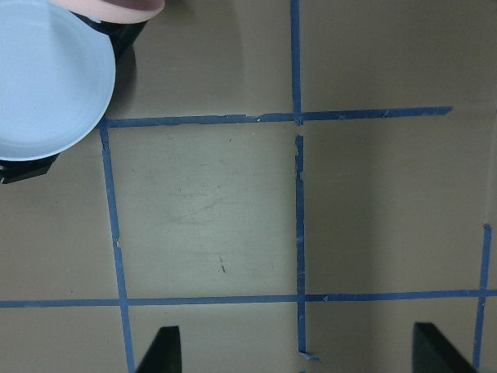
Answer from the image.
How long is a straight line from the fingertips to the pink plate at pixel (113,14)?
30.2 cm
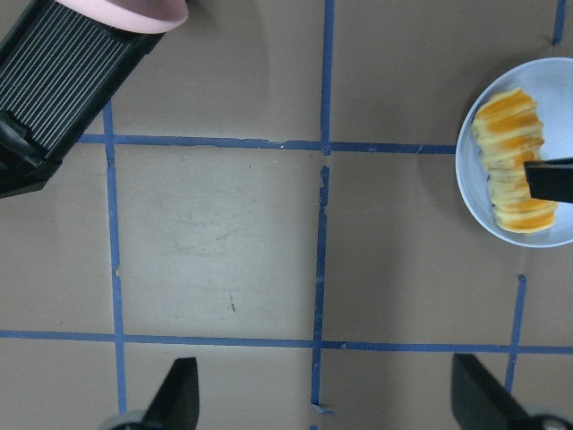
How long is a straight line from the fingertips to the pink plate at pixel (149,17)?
29.4 cm
